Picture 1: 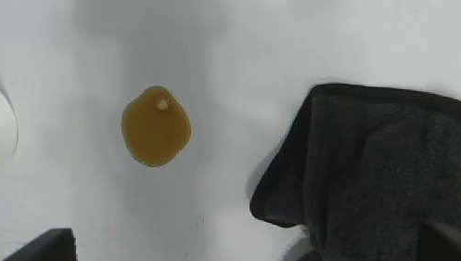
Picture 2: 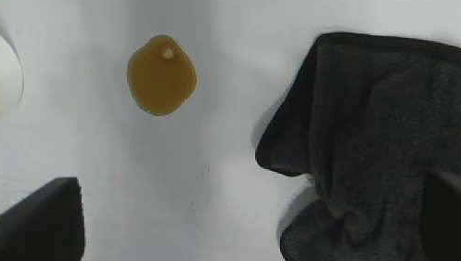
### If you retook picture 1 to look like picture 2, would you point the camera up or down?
down

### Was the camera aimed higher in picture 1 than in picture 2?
yes

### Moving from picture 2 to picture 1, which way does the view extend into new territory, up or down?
up

